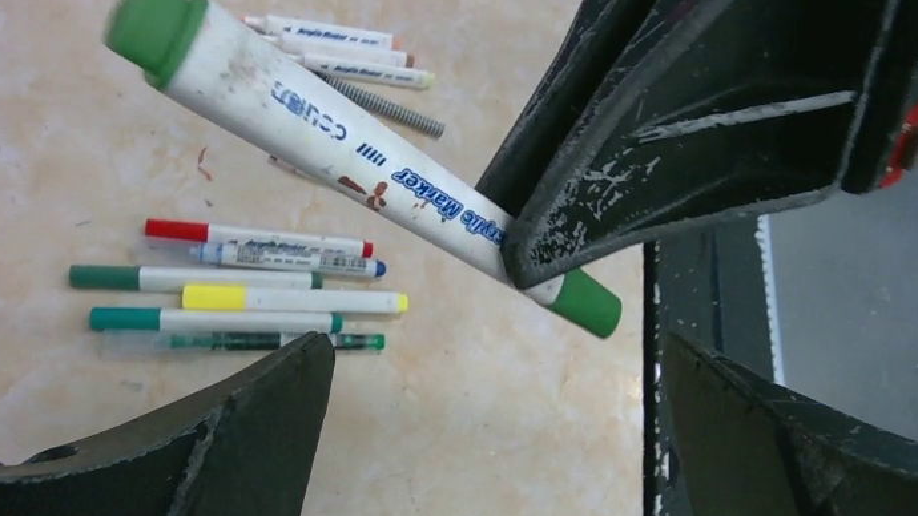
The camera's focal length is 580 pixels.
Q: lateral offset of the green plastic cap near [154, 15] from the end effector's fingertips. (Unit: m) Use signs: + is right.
-0.040
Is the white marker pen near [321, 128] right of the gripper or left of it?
left
